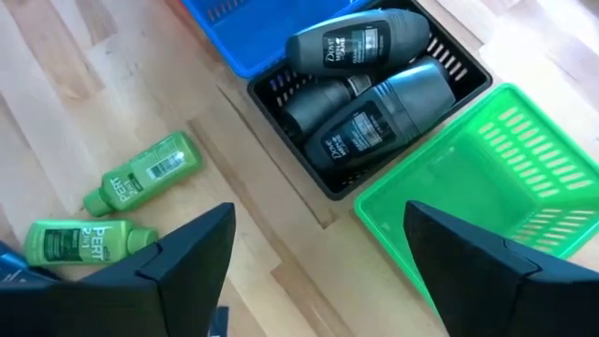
**Question:** Camera-to-green basket seen at x=477, y=178 range? (in inches) Just the number.
**Answer:** 10

**Question:** Could you estimate how far the black basket seen at x=469, y=65 is from the camera? (in inches) Just the number.
**Answer:** 9

**Question:** How far from the camera would you say the spot at pixel x=416, y=168 is? (in inches) Just the number.
**Answer:** 10

**Question:** I want to know how far the green basket seen at x=477, y=178 is from the spot at pixel x=53, y=148. (in inches) Just the number.
**Answer:** 15

**Question:** Could you estimate how far the spot at pixel x=334, y=267 is from the camera? (in inches) Just the number.
**Answer:** 10

**Question:** Camera distance of the spot at pixel x=563, y=176? (in inches) Just the number.
**Answer:** 9

